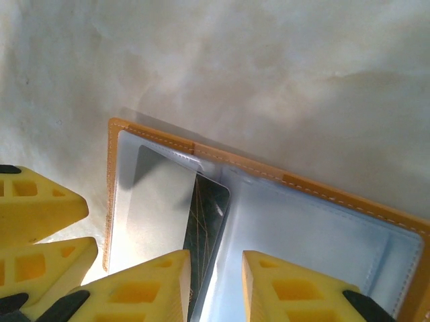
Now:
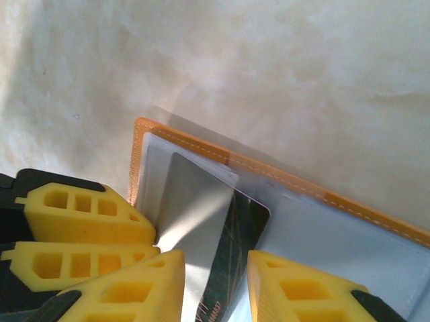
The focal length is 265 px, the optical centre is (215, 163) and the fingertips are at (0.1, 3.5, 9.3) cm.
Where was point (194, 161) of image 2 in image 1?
[161, 152]
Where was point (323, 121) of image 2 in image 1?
[282, 106]
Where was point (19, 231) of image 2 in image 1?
out of view
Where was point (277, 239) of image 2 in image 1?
[242, 223]
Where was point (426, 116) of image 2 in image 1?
[379, 92]
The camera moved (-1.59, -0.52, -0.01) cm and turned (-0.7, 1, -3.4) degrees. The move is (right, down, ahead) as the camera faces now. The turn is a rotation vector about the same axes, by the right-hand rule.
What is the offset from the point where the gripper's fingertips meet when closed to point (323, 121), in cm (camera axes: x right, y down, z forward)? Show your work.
Match in image 1: (282, 106)
Lens distortion: small
With the camera's turn undone = (282, 106) rotated by (0.7, -1, 3.4) degrees = (281, 107)
Disparity in x = 281 − 323 = -42 px
Pixels from centre = 281 − 215 = 66 px
Depth = (focal length × move right − pixels from centre × move ahead) ÷ disparity = (265 × (-1.59) − 66 × (-0.01)) ÷ (-42) = (-421.35 − (-0.66)) ÷ (-42) = -420.69 ÷ (-42) = 10.0 cm
Right of the camera = (x − centre x) × depth ÷ focal length = (323 − 215) × 10.0 ÷ 265 = 4.1 cm
Down from the camera = (y − centre y) × depth ÷ focal length = (121 − 163) × 10.0 ÷ 265 = -1.6 cm
From the fingertips = (right, down, depth) − fingertips = (4.1, -1.6, 10.0) − (0.1, 3.5, 9.3) = (4.0, -5.1, 0.7) cm
Between the fingers? no
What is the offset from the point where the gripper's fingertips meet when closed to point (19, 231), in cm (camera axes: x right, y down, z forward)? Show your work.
Match in image 1: out of view, so can't triangulate
Estimated depth ≈ 11.4 cm
Right of the camera = (x − centre x) × depth ÷ focal length = (19 − 215) × 11.4 ÷ 265 = -8.4 cm
Down from the camera = (y − centre y) × depth ÷ focal length = (231 − 163) × 11.4 ÷ 265 = 2.9 cm
From the fingertips = (right, down, depth) − fingertips = (-8.4, 2.9, 11.4) − (0.1, 3.5, 9.3) = (-8.5, -0.6, 2.1) cm
Between the fingers? no
